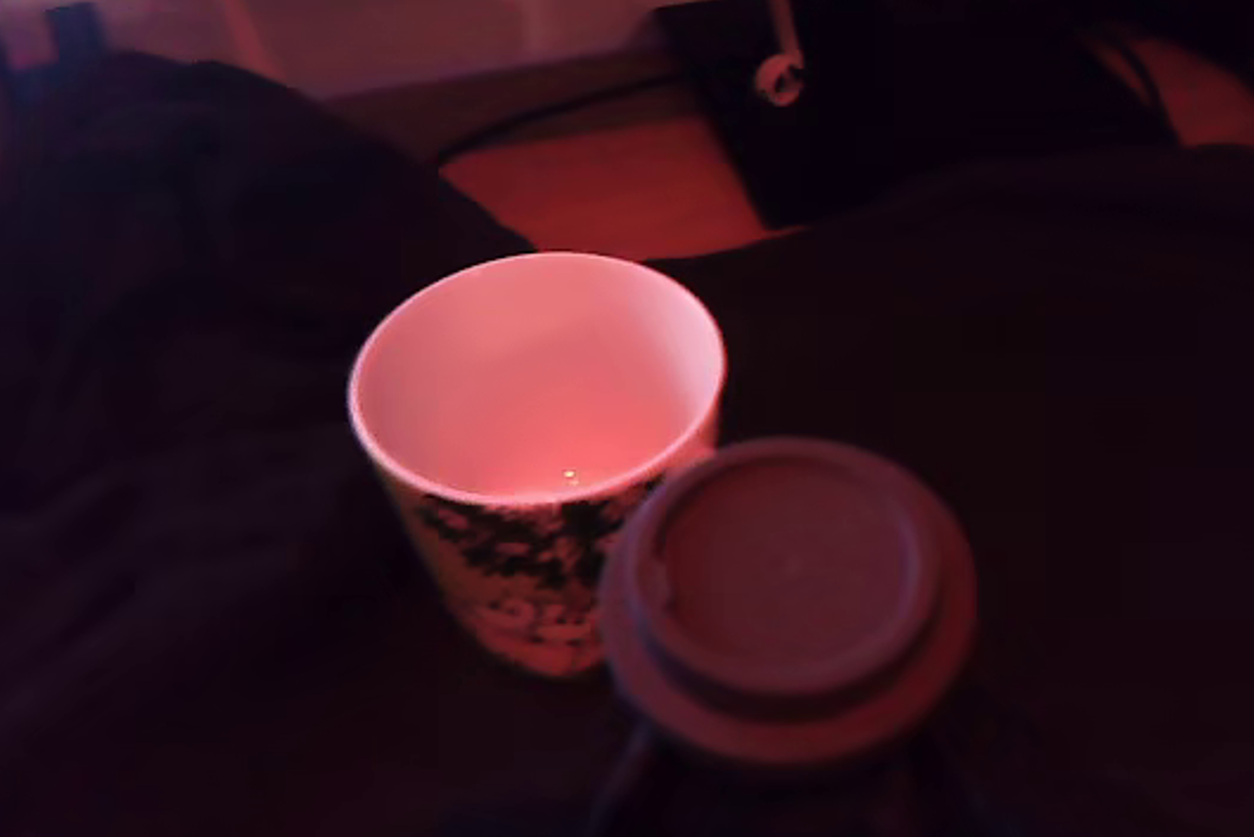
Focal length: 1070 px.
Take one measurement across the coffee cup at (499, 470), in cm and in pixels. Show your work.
Actual size ≈ 8.9 cm
Edge pixels: (440, 588), (608, 256)
Apparent size = sqrt((608 - 440)^2 + (588 - 256)^2) = 372 px
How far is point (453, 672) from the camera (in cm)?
27.4
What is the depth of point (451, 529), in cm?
22.4
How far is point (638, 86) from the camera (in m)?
0.479
